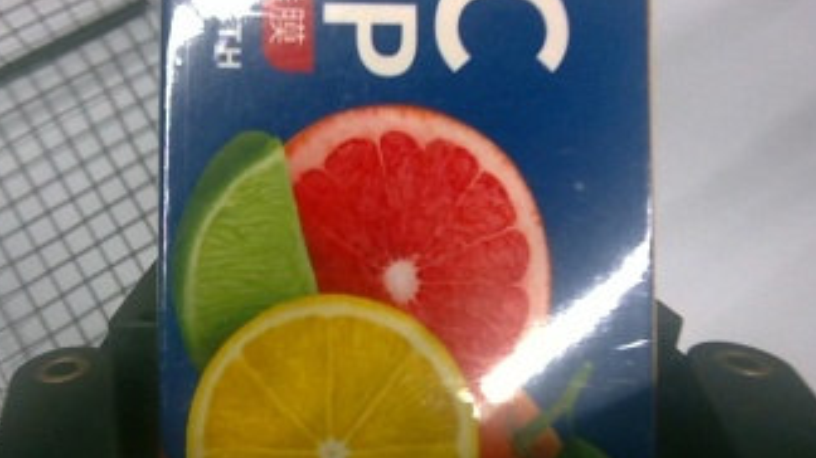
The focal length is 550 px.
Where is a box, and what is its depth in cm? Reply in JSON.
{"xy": [406, 273], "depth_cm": 6.9}
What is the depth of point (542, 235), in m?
0.069
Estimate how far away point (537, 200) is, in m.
0.069
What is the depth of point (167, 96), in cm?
7.1
